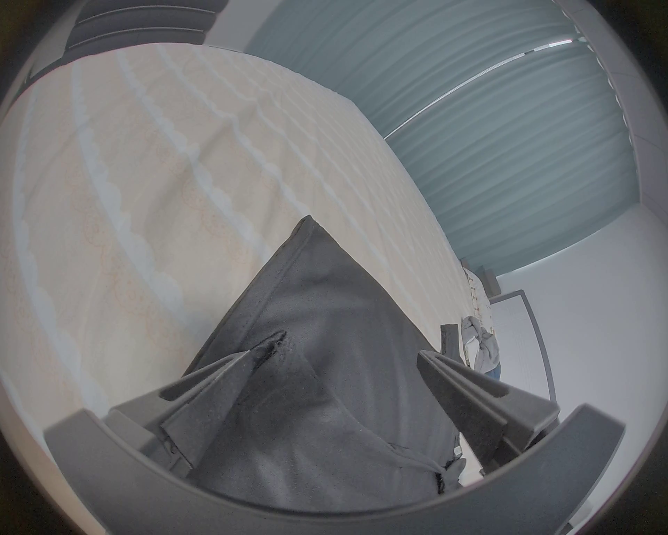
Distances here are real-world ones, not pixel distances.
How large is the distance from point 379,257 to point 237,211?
21.6 cm

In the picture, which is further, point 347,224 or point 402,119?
point 402,119

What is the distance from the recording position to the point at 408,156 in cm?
122.8

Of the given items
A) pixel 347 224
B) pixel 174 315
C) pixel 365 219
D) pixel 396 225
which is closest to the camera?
pixel 174 315

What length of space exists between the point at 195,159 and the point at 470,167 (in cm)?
168.4

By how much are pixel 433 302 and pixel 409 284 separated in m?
0.139

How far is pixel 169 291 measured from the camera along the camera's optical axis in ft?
0.285

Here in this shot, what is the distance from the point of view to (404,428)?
17.3 centimetres

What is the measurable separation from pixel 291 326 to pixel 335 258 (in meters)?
0.087

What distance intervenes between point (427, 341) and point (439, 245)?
2.042ft

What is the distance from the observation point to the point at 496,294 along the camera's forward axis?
135.8 cm

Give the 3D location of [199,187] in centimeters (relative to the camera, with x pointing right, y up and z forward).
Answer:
(-11.0, 6.6, 11.9)

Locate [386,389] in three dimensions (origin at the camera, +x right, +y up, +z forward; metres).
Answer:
(0.060, -0.139, 0.178)

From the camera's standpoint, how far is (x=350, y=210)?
27.4 centimetres

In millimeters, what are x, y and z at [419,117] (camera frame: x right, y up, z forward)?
(637, 1118, 1026)

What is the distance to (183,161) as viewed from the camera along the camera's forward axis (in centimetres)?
11.2

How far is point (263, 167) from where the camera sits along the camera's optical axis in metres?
0.178

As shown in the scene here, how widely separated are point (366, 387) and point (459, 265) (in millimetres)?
1263

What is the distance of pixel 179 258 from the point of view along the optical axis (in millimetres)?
97

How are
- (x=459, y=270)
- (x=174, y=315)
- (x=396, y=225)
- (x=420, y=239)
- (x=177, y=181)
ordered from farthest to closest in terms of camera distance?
(x=459, y=270), (x=420, y=239), (x=396, y=225), (x=177, y=181), (x=174, y=315)

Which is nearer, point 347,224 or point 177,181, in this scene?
point 177,181

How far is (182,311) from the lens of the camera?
0.294 ft
